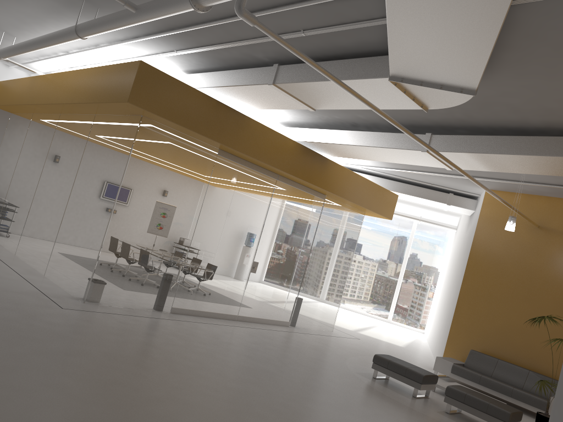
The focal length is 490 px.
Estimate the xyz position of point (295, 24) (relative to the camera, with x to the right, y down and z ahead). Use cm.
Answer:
(17, -232, 606)

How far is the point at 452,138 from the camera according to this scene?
26.1ft

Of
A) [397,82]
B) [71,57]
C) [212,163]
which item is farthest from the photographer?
[71,57]

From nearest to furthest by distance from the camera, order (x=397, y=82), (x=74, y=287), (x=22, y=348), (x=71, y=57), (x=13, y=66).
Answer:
(x=22, y=348), (x=397, y=82), (x=74, y=287), (x=71, y=57), (x=13, y=66)

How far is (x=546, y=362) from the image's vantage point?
10114 millimetres

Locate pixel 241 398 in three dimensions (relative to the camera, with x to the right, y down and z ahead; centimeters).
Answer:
(-46, 216, 560)

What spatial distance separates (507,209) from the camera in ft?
37.4

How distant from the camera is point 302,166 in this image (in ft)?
34.2

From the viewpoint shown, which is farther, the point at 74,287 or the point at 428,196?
the point at 428,196

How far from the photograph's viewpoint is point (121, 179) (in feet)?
26.9

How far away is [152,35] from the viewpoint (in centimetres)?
779

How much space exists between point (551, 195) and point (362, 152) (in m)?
4.51

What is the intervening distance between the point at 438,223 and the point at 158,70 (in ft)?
40.4

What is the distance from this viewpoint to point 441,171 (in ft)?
37.5

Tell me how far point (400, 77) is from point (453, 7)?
5.65 feet

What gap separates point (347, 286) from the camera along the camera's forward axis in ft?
66.6

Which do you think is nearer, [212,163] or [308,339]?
[212,163]

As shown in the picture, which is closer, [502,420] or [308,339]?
[502,420]

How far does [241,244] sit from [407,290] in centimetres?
1145

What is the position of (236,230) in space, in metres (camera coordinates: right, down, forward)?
(-0.94, 0.40, 10.09)

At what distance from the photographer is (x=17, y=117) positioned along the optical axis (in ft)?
42.9

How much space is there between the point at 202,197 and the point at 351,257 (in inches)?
203

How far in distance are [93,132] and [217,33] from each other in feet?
12.4
